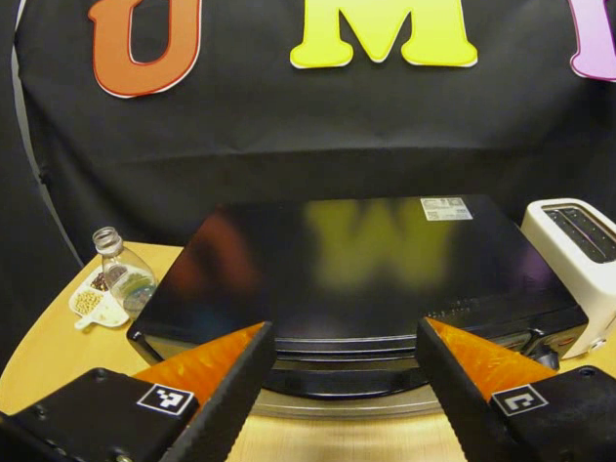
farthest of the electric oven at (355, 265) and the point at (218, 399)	The electric oven at (355, 265).
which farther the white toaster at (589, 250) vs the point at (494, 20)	The point at (494, 20).
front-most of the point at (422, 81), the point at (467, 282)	The point at (467, 282).
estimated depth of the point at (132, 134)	21.1 inches.
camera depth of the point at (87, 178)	23.6 inches.
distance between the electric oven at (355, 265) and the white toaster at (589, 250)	9.8 inches.
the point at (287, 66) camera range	17.8 inches.
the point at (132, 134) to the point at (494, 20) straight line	28.8 inches.
